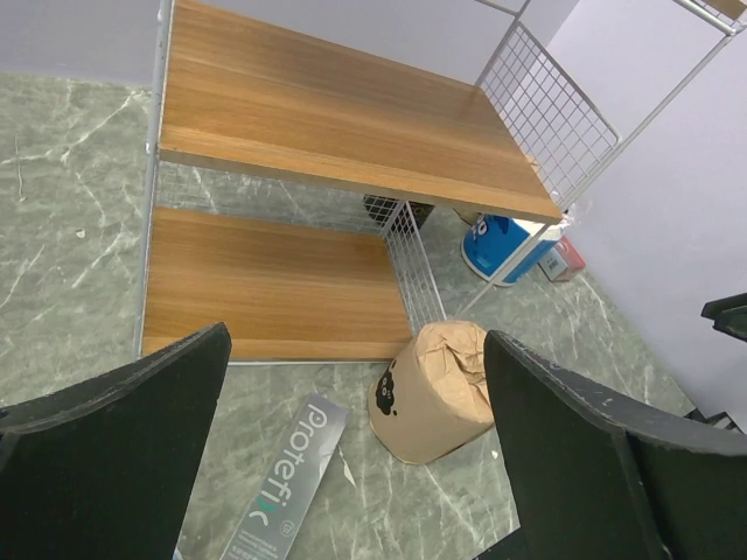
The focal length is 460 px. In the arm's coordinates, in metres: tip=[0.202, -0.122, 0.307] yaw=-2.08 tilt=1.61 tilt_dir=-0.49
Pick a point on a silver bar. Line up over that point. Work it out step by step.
Silver bar: pixel (152, 133)
Going straight down, the gripper lands at: (210, 536)
Gap right in the image: about -0.102 m
Gap up in the image: about 0.134 m
Image right, in the arm's axes = (cos(yaw), sin(yaw)) = (cos(-2.08), sin(-2.08)) = (-0.487, -0.873)
Image up, in the arm's axes = (-sin(yaw), cos(yaw)) = (0.873, -0.487)
Move = gap right * image right + gap up * image up = -0.102 * (-0.487, -0.873) + 0.134 * (0.873, -0.487) = (0.167, 0.024) m
New position = tip + move = (0.202, -0.122) + (0.167, 0.024) = (0.369, -0.098) m
Distance to move = sqrt(0.167^2 + 0.024^2) = 0.169 m
Lined up already (within 0.02 m)? 0.169 >= 0.02, so no
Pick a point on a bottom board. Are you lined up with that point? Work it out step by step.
Bottom board: pixel (299, 292)
Going straight down, the gripper lands at: (210, 536)
Gap right in the image: about 0.037 m
Gap up in the image: about 0.252 m
Image right, in the arm's axes = (cos(yaw), sin(yaw)) = (cos(-2.08), sin(-2.08)) = (-0.487, -0.873)
Image up, in the arm's axes = (-sin(yaw), cos(yaw)) = (0.873, -0.487)
Move = gap right * image right + gap up * image up = 0.037 * (-0.487, -0.873) + 0.252 * (0.873, -0.487) = (0.202, -0.155) m
New position = tip + move = (0.202, -0.122) + (0.202, -0.155) = (0.404, -0.277) m
Distance to move = sqrt(0.202^2 + (-0.155)^2) = 0.255 m
Lined up (within 0.02 m)? 0.255 >= 0.02, so no
